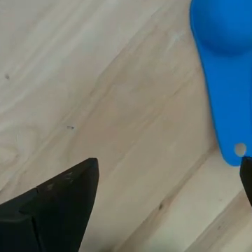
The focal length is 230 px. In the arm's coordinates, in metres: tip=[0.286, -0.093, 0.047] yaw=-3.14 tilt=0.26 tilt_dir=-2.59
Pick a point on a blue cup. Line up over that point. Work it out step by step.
Blue cup: at (232, 66)
Spot straight below the gripper: (148, 140)
Gap right in the picture ≈ 0.058 m
Gap up in the picture ≈ 0.050 m
Picture right, in the arm's axes = (cos(yaw), sin(yaw)) = (cos(-3.14), sin(-3.14)) = (-1.000, -0.002)
Picture up, in the arm's axes = (-sin(yaw), cos(yaw)) = (0.002, -1.000)
Move = gap right × picture right + gap up × picture up = 0.058 × (-1.000, -0.002) + 0.050 × (0.002, -1.000) = (-0.058, -0.050) m
New position = tip + move = (0.286, -0.093) + (-0.058, -0.050) = (0.228, -0.143) m
Distance to move = √((-0.058)² + (-0.050)²) = 0.077 m
Lined up before the move (within 0.02 m)? 0.077 ≥ 0.02, so no
